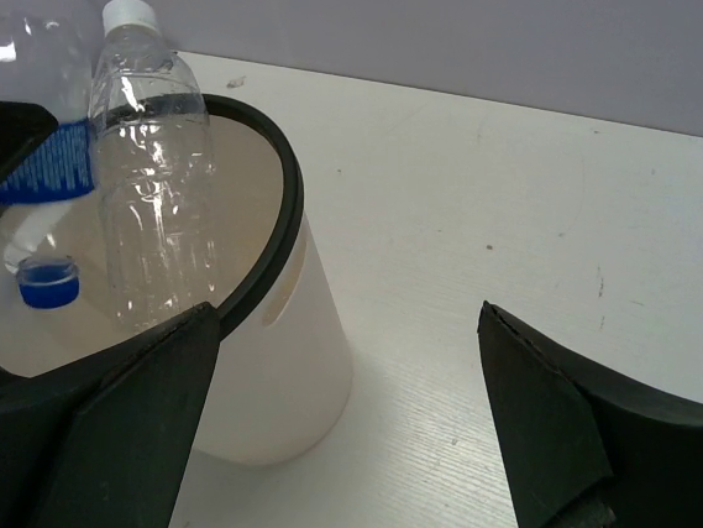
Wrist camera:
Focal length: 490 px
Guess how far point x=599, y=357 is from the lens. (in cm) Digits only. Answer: 41.0
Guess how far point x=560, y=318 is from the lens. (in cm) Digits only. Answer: 43.6
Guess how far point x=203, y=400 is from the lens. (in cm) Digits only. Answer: 13.7
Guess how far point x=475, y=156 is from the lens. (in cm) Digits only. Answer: 56.2
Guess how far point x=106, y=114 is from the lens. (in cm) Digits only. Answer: 25.0
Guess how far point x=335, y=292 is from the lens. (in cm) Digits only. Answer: 49.7
